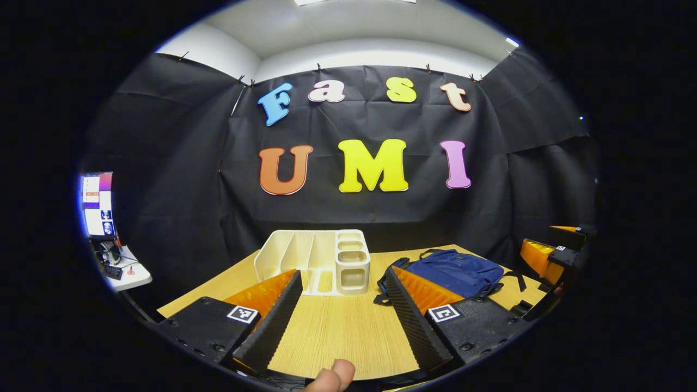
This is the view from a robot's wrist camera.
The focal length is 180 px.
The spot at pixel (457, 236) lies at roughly 78cm from the camera.
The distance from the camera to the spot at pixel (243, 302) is 7cm.
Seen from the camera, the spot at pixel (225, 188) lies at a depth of 86cm.
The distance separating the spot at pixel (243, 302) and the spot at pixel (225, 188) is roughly 106cm.
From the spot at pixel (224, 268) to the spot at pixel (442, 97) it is 183cm.
